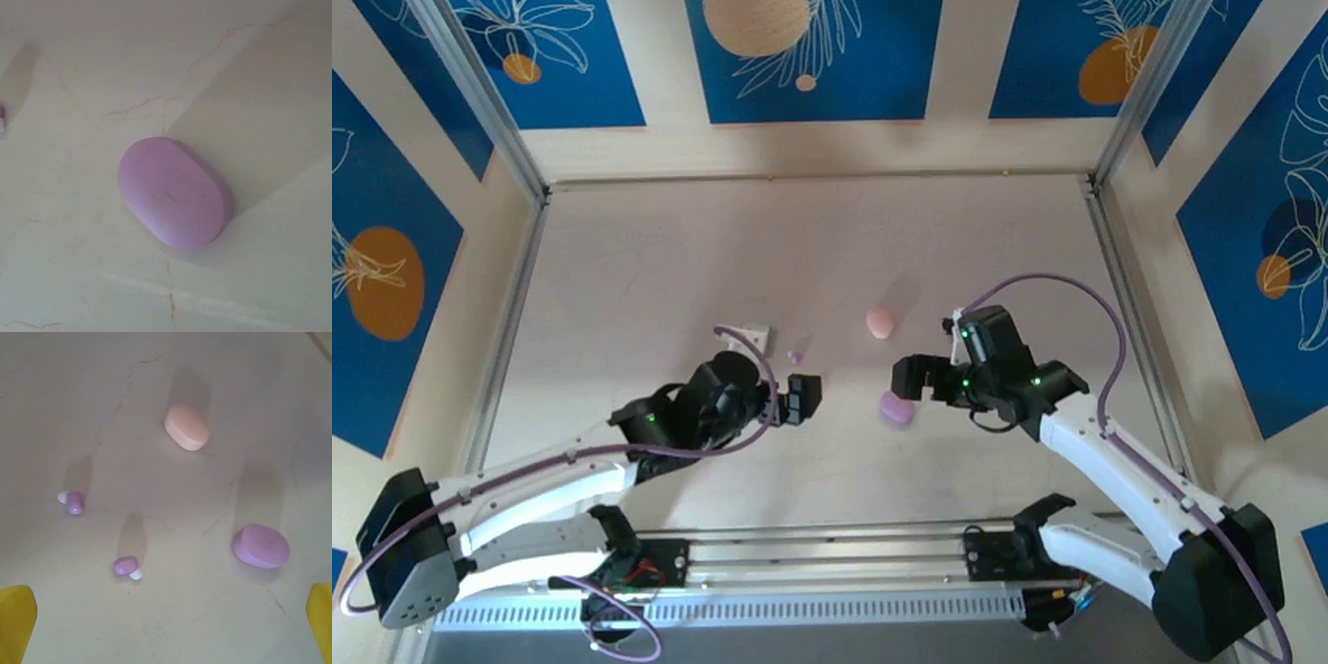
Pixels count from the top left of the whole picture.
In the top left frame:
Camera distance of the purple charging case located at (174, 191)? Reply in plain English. It's 178 millimetres away.
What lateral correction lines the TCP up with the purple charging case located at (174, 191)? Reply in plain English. From here, 14 millimetres to the right.
